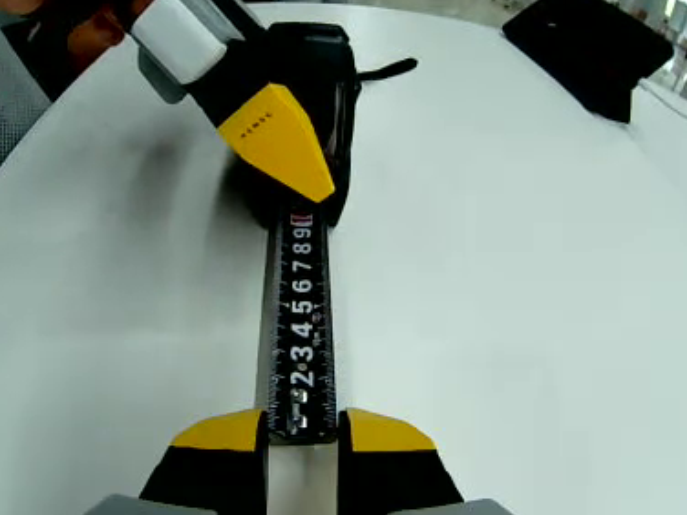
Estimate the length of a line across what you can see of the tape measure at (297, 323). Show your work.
Actual size ≈ 2.3 cm
Edge pixels: (267, 324), (331, 322)
Size in the image = √((331 - 267)² + (324 - 322)²) = 64 px
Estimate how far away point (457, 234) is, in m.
0.199
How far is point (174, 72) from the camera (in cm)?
13.1
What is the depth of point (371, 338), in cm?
15.7
